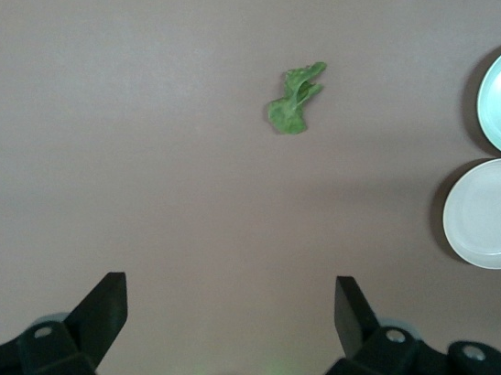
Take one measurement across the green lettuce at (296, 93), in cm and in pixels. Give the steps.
Actual span ≈ 11.4 cm
Edge pixels: (281, 133), (306, 68)
Apparent span = √((306 - 281)² + (133 - 68)²) = 70 px
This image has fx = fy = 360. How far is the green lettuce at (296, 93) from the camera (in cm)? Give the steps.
Distance from the camera = focal length · actual span / apparent span = 360 · 11.4 / 70 = 58.6 cm
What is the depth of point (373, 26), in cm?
58.0
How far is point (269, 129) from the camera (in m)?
0.614
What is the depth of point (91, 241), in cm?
66.0
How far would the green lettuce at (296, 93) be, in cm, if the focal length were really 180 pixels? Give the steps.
Distance from the camera = focal length · actual span / apparent span = 180 · 11.4 / 70 = 29.3 cm
